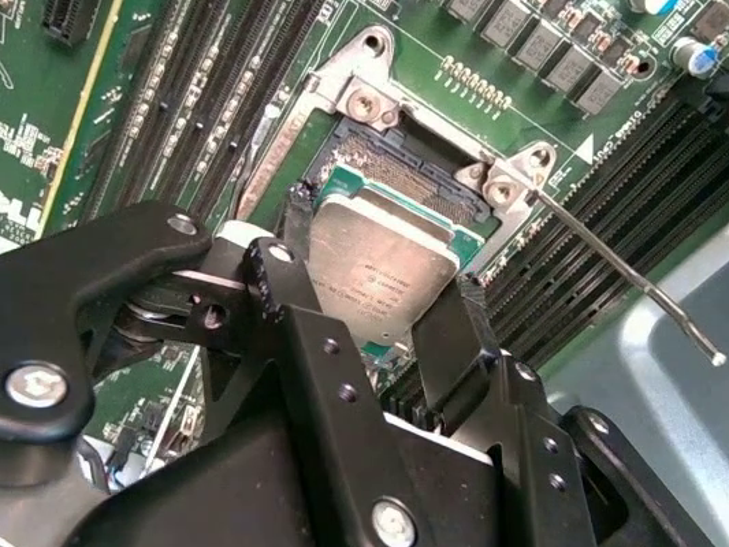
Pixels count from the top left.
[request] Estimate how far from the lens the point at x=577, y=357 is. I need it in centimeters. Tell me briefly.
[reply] Along the camera's viewing axis, the point at x=577, y=357 is 19.6 centimeters out.
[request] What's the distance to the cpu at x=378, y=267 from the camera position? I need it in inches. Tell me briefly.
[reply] The range from the camera to the cpu at x=378, y=267 is 5.8 inches.
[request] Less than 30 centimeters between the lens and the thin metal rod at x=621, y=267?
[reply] Yes.
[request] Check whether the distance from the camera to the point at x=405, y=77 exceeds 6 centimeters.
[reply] Yes.
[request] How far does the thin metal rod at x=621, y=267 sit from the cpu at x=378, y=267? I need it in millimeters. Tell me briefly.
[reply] Straight-line distance, the cpu at x=378, y=267 to the thin metal rod at x=621, y=267: 59 millimeters.
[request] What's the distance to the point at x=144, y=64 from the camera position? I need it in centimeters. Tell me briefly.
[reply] The camera sees the point at x=144, y=64 at a depth of 13.6 centimeters.
